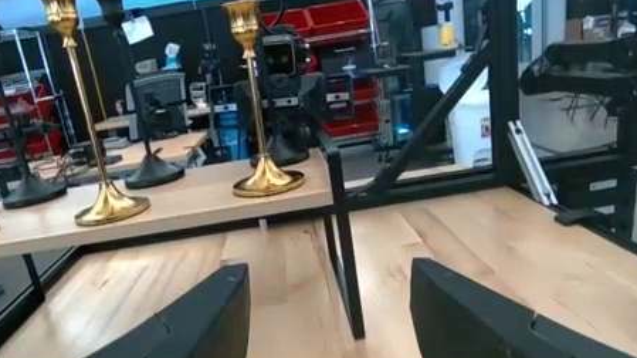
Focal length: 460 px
Of pixel (457, 4) and the shelf at pixel (161, 210), is the latter farther from the camera?
Answer:
nope
Which is more close to camera, pixel (427, 132) or pixel (212, 350)?
Answer:
pixel (212, 350)
In this picture, how far from the camera is pixel (318, 232)? Measure in centimetres.
Answer:
69.4 centimetres
Depth estimate for pixel (6, 345), please. Measure in centimetres.
Answer:
47.7 centimetres
